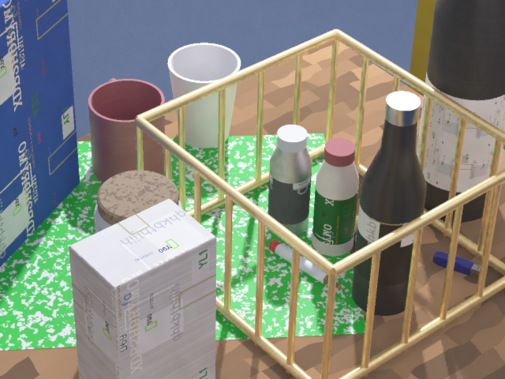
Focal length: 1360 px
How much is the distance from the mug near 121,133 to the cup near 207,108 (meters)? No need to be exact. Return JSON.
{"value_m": 0.1}
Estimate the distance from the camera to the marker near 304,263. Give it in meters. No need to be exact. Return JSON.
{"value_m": 1.4}
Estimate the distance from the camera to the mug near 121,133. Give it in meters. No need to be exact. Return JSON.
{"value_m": 1.4}
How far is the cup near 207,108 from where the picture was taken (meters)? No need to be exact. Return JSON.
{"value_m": 1.5}
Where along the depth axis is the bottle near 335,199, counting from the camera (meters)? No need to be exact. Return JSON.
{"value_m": 1.3}
